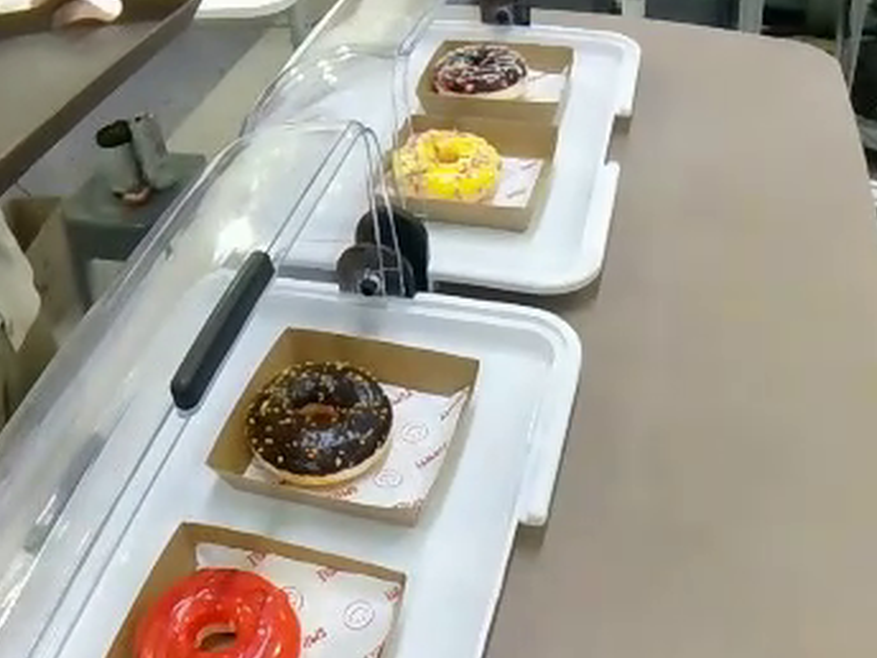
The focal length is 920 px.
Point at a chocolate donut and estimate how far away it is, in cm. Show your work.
Location: (322, 419)
Opposite edges: (248, 424), (391, 424)
Size in the image = 391 − 248 = 143 px
Real size ≈ 9.0 cm
Depth = focal length × real size / size in the image = 920 × 9.0 / 143 = 57.9 cm
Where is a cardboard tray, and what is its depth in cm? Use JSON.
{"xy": [546, 59], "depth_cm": 89.8}
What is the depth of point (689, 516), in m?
0.549
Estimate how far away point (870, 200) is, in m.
0.750
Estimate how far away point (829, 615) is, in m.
0.496
